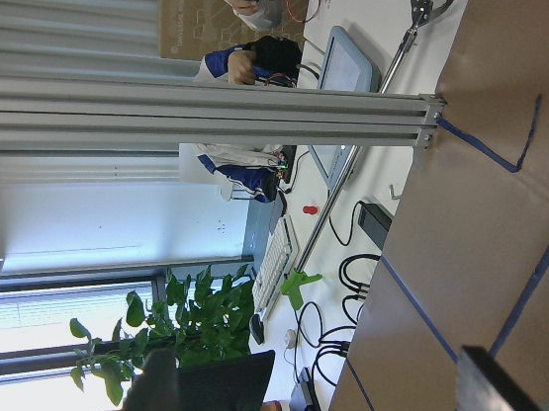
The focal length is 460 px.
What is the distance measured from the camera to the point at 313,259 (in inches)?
46.37

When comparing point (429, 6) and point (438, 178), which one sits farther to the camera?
point (429, 6)

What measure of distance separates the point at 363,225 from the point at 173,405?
29.55 inches

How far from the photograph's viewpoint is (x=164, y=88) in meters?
0.464

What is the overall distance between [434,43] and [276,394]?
1178 millimetres

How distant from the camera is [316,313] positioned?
116.4 cm

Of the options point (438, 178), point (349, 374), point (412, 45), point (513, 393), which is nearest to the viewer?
point (513, 393)

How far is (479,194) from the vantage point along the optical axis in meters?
0.525

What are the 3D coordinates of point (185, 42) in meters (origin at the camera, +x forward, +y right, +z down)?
(2.802, -0.546, -0.998)

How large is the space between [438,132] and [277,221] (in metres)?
0.873

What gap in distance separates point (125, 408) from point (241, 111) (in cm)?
41.0

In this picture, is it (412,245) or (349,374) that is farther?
(349,374)

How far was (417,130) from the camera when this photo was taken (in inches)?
22.58

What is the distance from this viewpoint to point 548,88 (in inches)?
17.08

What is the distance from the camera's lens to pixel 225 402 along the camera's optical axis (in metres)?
1.100

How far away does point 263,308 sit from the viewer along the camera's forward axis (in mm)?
1535

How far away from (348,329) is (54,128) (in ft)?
2.236

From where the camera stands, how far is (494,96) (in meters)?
0.497

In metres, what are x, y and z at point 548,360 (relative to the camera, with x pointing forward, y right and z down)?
(0.447, 0.267, 0.151)

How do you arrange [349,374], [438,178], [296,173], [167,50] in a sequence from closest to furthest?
[438,178] → [349,374] → [296,173] → [167,50]

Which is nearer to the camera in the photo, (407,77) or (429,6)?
(429,6)

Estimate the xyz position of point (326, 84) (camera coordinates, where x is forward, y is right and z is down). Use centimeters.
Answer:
(99.6, 11.4, -26.5)

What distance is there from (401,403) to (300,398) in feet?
1.939
